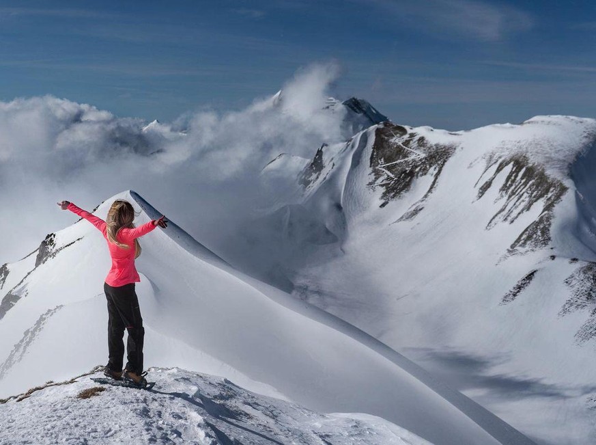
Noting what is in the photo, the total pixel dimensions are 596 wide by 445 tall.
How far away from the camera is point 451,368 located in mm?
42844

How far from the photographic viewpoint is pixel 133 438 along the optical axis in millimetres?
8523

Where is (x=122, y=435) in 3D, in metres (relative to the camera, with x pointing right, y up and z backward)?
(-2.90, -3.51, -8.59)

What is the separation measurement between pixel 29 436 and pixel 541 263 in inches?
1967

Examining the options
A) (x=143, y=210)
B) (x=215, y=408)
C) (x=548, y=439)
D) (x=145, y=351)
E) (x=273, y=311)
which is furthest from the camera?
(x=143, y=210)

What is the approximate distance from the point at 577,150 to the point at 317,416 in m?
67.1

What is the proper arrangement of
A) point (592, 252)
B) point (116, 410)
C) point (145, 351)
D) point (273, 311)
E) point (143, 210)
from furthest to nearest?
point (592, 252)
point (143, 210)
point (273, 311)
point (145, 351)
point (116, 410)

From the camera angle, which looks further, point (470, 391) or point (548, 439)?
point (470, 391)

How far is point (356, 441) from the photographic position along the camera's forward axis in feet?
39.5

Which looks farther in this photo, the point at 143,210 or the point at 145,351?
the point at 143,210

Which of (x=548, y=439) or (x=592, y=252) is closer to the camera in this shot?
(x=548, y=439)

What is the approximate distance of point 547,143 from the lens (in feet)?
226

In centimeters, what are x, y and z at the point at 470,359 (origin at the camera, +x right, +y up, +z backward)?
(1459, -1159, -4394)

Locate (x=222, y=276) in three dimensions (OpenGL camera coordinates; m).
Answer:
(-4.47, -3.18, -30.67)

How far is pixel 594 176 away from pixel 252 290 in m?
58.1

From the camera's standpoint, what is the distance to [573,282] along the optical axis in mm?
44781

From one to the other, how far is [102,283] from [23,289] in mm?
9019

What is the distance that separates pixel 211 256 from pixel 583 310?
3026 cm

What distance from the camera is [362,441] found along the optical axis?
12.2 metres

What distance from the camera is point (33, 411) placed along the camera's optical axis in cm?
954

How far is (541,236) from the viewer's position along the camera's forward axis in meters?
54.6

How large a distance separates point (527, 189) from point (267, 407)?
57.8 meters

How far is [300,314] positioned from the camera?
2667 centimetres
